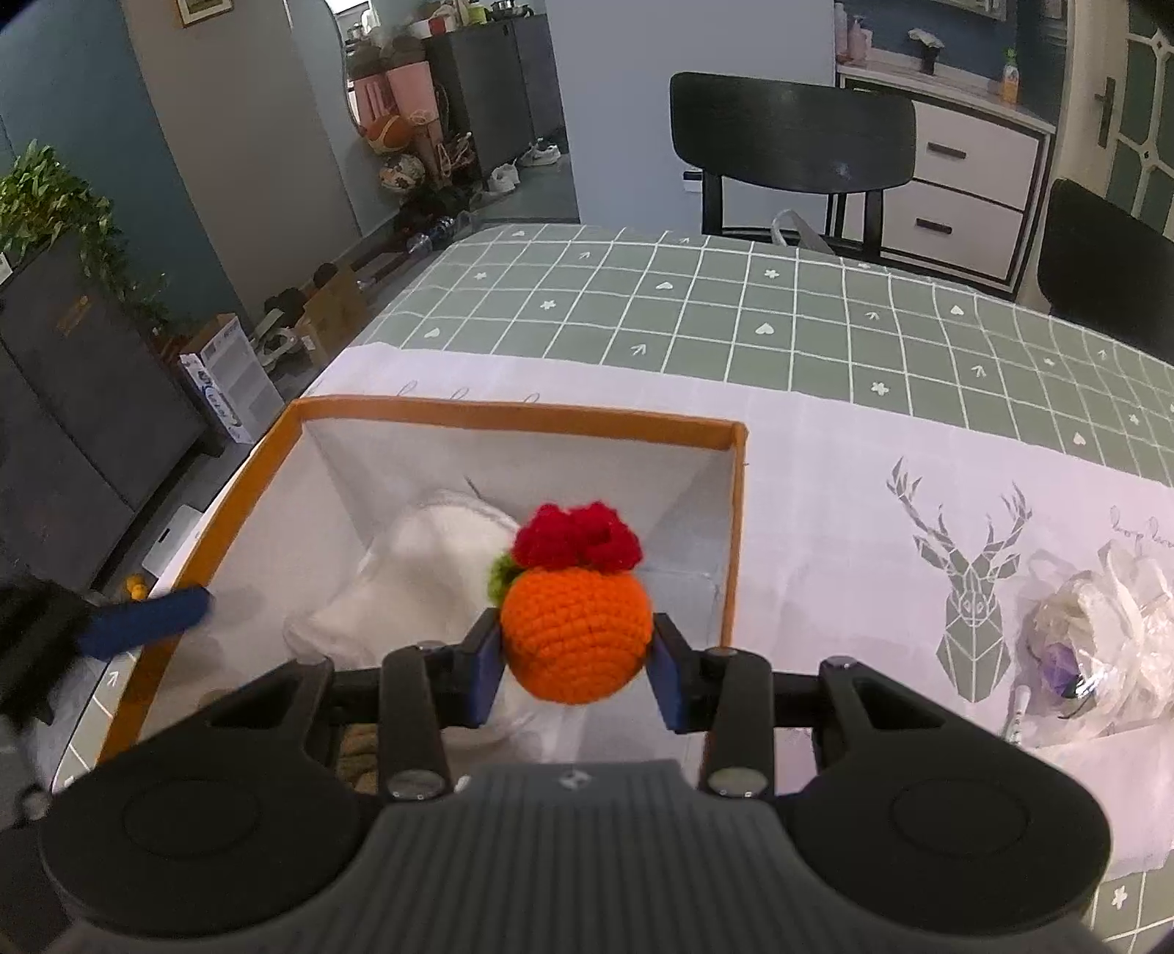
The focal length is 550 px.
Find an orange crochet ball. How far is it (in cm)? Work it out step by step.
Location: (577, 630)
Edge pixels: (502, 635), (651, 635)
Span in pixels = 651 - 502 = 149 px
True span: about 3.2 cm
Distance = focal length * true span / span in pixels = 550 * 3.2 / 149 = 11.8 cm
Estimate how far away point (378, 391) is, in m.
0.422
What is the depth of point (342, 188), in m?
2.055
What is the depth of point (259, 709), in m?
0.073
